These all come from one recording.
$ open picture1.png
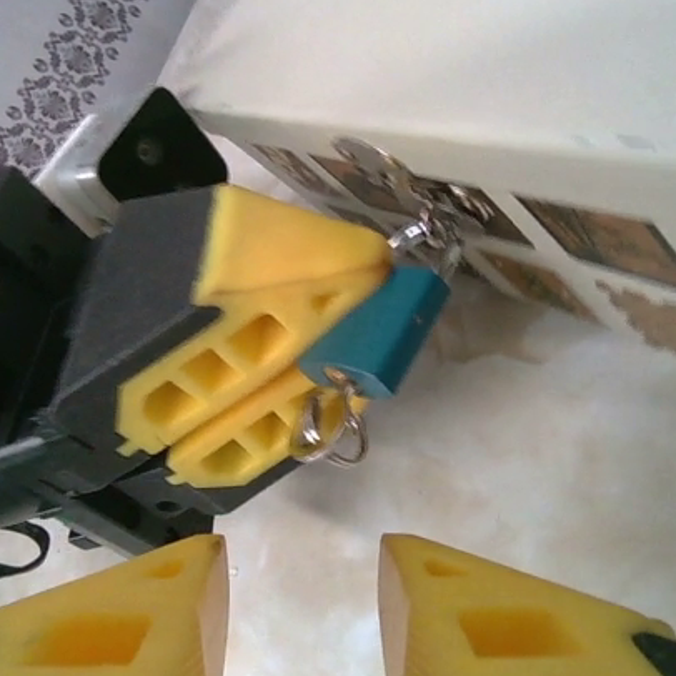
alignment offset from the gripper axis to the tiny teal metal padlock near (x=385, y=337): 2 centimeters right / 2 centimeters up
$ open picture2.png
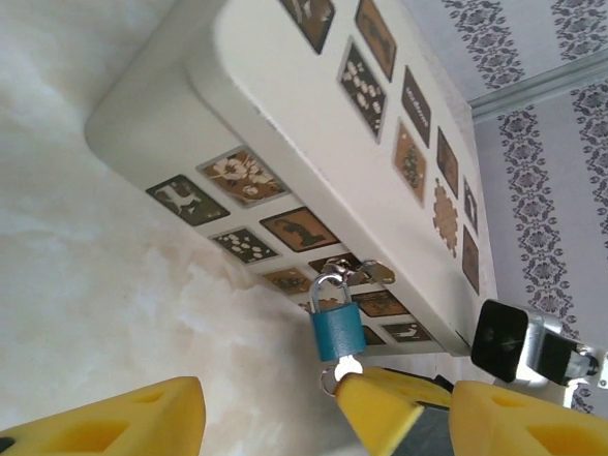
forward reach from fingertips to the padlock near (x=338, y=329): 9 centimeters
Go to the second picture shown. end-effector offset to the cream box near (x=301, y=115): 1 centimeter left / 5 centimeters up / 8 centimeters forward
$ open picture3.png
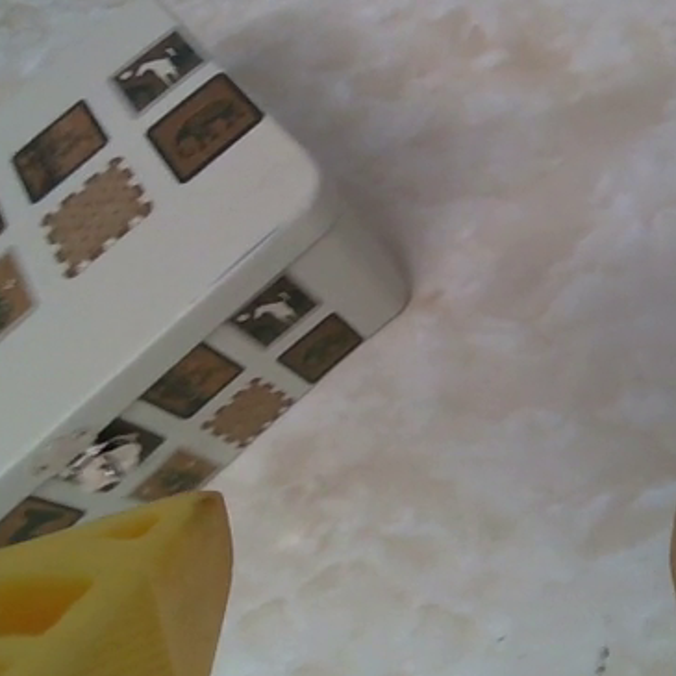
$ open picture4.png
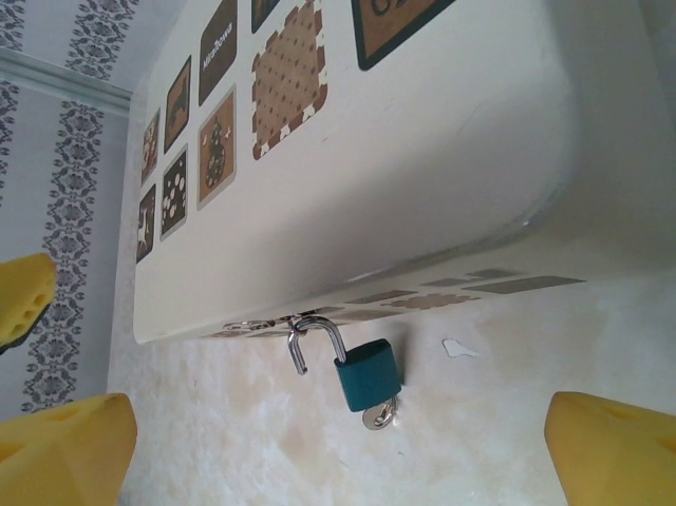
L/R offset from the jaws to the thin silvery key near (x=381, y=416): 2 centimeters right
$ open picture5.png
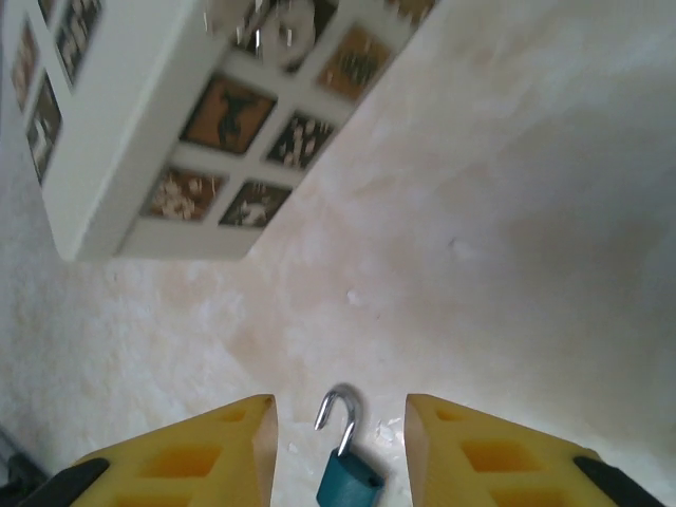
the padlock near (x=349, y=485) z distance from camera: 16 centimeters
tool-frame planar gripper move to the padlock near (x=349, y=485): 0 centimeters right / 8 centimeters down
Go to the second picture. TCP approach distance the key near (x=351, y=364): 9 centimeters
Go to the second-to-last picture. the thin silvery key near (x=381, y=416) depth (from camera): 19 centimeters
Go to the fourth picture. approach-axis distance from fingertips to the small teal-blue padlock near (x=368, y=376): 6 centimeters
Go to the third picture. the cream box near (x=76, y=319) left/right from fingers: 12 centimeters left
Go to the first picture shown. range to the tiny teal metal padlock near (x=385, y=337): 12 centimeters
